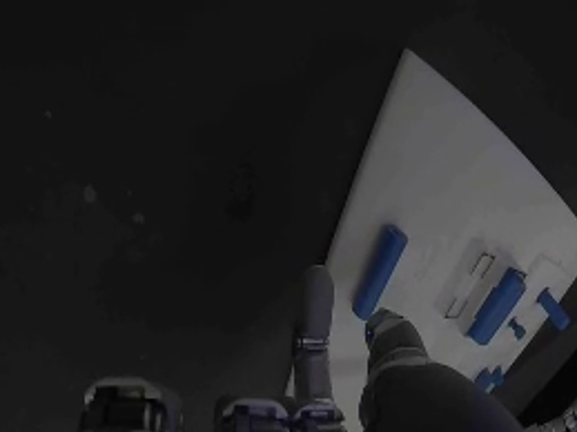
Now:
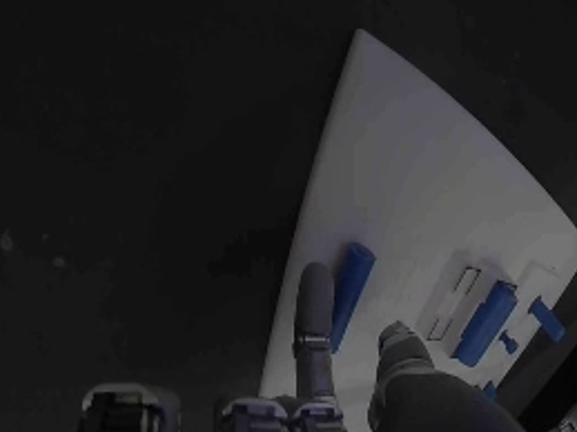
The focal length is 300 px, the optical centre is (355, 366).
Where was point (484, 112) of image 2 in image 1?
[503, 119]
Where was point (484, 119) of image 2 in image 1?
[502, 125]
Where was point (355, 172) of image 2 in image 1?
[395, 165]
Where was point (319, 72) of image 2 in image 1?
[372, 81]
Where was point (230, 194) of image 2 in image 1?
[294, 175]
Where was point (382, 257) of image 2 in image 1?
[413, 238]
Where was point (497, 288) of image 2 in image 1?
[509, 275]
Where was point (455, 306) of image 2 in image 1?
[471, 287]
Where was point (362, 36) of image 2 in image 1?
[408, 54]
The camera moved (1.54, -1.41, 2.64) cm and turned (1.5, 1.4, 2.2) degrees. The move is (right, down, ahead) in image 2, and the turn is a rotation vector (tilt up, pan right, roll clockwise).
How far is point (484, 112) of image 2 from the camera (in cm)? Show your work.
Same point in image 1: (503, 119)
Lens distortion: too large to triangulate
Depth ≈ 13.8 cm
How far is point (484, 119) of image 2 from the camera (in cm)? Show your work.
Same point in image 1: (502, 125)
Lens distortion: too large to triangulate
Depth ≈ 14.1 cm
